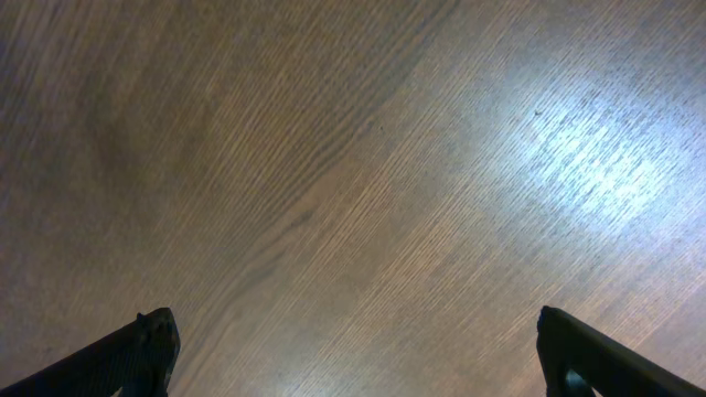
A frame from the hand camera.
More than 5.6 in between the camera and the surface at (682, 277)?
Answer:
Yes
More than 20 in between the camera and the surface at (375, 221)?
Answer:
No
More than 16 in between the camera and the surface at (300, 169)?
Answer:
No
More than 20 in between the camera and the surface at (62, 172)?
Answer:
No
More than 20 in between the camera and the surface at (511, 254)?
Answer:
No
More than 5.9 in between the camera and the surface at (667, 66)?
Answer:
Yes
